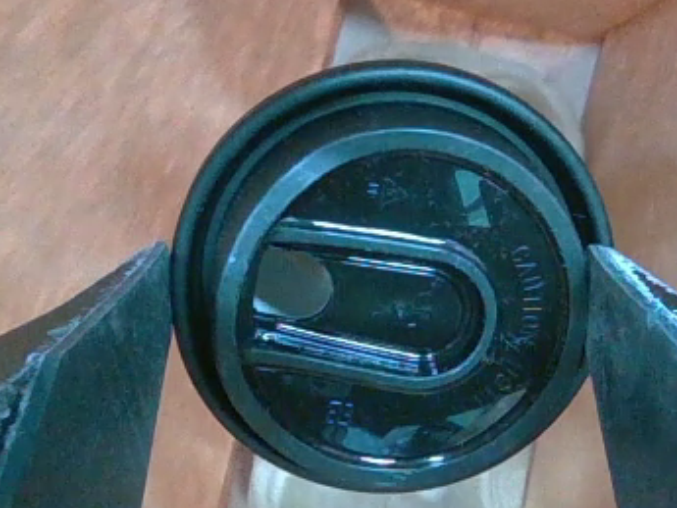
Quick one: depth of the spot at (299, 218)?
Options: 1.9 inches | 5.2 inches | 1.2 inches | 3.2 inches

5.2 inches

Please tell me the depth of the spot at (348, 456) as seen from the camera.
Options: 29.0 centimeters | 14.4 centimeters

14.4 centimeters

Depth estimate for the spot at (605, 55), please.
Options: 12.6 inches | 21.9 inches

12.6 inches

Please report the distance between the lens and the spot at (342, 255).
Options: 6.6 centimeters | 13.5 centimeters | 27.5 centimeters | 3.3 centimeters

13.5 centimeters

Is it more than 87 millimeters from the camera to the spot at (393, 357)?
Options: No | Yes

Yes

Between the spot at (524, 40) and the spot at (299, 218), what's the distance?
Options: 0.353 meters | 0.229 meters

0.229 meters

